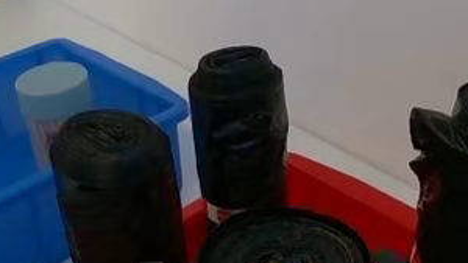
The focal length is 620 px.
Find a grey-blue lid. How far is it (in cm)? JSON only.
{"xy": [53, 91], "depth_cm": 41.7}
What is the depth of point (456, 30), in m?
0.373
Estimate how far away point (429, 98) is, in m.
0.409
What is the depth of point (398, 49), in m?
0.412
